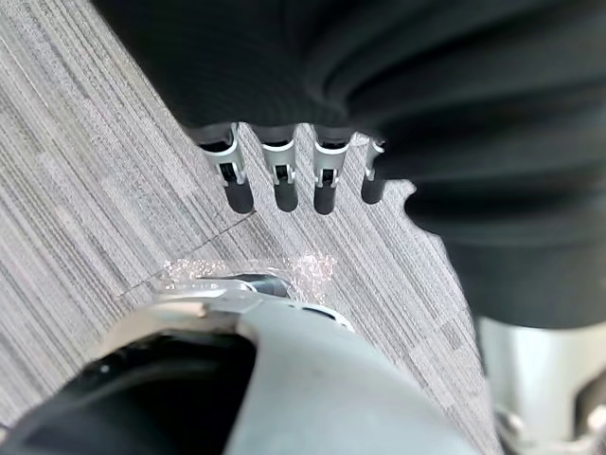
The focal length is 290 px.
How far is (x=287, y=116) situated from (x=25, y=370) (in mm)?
710

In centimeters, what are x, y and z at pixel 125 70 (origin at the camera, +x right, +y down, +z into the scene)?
(-32.0, -28.6, 49.5)

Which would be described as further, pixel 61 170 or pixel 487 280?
pixel 61 170

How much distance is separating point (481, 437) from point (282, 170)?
753mm

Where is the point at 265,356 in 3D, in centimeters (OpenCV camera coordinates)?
(-1.6, 4.3, 10.3)

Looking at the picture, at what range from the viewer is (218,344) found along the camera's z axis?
11.7 centimetres

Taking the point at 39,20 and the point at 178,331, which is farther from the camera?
the point at 39,20

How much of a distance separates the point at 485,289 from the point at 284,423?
62mm

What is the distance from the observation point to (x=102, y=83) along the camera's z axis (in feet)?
1.613

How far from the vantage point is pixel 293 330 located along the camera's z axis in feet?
0.416

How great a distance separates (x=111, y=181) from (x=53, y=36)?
26.0 centimetres

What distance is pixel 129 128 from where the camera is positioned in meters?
0.501

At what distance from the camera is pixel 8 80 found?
47.4 centimetres

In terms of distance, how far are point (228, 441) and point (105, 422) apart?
0.037 meters

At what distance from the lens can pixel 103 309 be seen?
51.7 cm

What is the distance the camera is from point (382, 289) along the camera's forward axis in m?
0.577

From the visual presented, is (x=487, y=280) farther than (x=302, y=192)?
No

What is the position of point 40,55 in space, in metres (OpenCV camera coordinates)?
(-0.459, -0.307, 0.477)

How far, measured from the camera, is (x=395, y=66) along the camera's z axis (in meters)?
0.053

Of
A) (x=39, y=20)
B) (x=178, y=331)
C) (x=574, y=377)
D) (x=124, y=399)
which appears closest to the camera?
(x=574, y=377)

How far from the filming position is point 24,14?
1.540 ft

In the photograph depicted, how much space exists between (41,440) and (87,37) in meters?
0.650

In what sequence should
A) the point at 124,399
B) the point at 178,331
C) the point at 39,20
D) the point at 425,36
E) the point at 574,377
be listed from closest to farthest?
the point at 425,36
the point at 574,377
the point at 124,399
the point at 178,331
the point at 39,20
